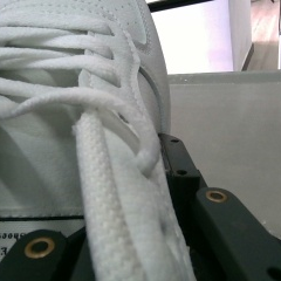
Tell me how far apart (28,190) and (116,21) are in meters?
0.087

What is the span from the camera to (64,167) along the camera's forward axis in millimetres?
96

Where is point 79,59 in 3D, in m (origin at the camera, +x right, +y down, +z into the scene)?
(-0.022, -0.029, 0.089)

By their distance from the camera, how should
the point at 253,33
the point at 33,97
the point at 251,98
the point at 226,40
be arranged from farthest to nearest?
the point at 253,33 → the point at 226,40 → the point at 251,98 → the point at 33,97

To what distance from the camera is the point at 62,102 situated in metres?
0.078

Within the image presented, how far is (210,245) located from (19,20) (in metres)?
0.106

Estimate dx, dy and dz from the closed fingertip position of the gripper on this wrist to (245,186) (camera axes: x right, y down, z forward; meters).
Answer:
(0.083, 0.033, 0.105)

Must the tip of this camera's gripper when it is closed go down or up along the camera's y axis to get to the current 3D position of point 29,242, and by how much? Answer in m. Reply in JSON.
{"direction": "down", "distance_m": 0.018}

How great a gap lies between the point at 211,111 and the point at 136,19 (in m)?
0.202

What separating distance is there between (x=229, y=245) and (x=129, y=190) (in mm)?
25

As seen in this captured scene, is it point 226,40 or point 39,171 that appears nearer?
point 39,171

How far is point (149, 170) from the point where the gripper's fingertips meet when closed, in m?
0.043

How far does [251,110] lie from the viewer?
0.973 feet

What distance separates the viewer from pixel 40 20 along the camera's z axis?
10.0cm

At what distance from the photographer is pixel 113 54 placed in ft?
0.316

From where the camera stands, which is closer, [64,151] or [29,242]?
[29,242]

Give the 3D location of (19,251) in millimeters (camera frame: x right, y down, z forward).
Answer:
(-27, 25, 56)

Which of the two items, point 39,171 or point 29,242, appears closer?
point 29,242

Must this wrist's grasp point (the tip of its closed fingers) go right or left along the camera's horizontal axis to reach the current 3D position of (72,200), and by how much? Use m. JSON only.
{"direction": "left", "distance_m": 0.031}

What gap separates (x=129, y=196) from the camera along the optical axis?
61mm

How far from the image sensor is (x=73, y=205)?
95 mm

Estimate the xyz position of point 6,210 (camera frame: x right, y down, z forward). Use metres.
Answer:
(-0.050, 0.026, 0.093)

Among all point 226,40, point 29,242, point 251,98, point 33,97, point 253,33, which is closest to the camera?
point 29,242

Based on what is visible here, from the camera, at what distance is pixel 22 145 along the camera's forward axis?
9.6 cm

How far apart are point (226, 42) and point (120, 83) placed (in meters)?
1.685

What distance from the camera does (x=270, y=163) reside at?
8.99 inches

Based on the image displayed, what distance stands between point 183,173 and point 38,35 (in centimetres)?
7.4
